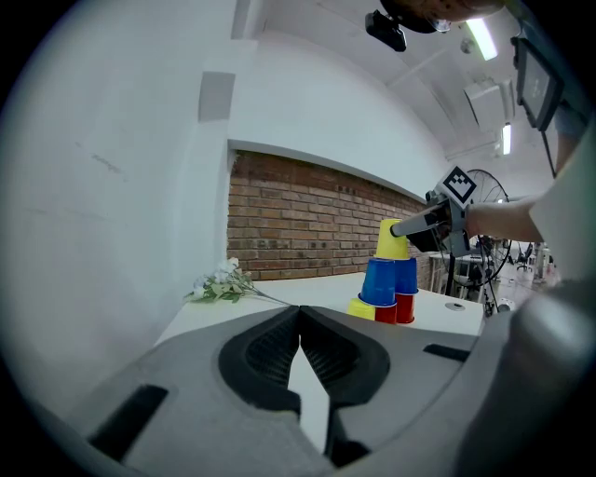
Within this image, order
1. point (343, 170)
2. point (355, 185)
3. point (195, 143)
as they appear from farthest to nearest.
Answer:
point (355, 185)
point (343, 170)
point (195, 143)

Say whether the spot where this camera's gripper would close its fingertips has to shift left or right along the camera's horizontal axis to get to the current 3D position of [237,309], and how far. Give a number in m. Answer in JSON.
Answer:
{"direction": "left", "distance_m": 0.163}

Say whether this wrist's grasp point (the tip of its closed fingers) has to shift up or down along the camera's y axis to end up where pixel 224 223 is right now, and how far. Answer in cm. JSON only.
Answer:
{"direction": "up", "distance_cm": 12.9}

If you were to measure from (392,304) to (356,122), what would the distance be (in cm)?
122.3

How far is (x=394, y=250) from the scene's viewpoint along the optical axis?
9.44 inches

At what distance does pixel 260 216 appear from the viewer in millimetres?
767

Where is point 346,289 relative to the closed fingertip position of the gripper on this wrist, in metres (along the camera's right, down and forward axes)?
(0.180, 0.142, 0.389)

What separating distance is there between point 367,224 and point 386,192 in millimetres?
445

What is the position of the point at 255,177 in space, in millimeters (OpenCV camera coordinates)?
(-240, -347, 756)

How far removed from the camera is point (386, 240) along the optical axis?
25.2cm

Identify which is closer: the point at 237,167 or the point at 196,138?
the point at 196,138

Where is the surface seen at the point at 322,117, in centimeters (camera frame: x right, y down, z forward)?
(16.4, -77.9, 74.3)

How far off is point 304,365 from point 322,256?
75.8 centimetres

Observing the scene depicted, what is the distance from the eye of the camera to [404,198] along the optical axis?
51.08 inches

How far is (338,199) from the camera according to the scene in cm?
96.1

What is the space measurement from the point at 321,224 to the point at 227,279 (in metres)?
0.671

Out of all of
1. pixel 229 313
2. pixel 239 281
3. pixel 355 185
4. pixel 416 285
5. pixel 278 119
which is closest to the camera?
pixel 416 285

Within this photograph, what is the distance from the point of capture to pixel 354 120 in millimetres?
848

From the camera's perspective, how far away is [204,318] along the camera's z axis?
0.855ft

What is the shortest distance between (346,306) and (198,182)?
0.686 meters

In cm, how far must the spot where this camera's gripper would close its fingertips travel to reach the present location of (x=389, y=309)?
23.1

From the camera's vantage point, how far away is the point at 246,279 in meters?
0.442

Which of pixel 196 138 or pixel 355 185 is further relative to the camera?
pixel 355 185

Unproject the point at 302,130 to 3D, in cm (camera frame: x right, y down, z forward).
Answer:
(2.8, -61.4, 69.5)

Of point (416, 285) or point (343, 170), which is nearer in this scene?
point (416, 285)

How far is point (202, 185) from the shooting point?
0.483 m

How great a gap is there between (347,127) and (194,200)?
1.059m
